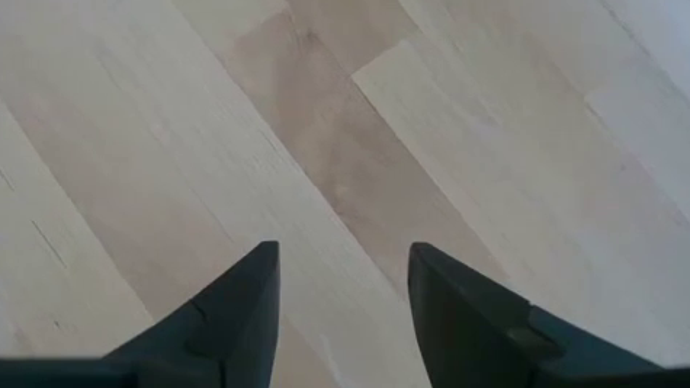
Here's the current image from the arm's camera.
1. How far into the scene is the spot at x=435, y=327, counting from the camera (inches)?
Around 3.6 in.
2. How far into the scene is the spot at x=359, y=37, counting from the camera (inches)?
Around 9.4 in.
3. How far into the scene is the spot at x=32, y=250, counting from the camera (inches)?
Around 7.5 in.
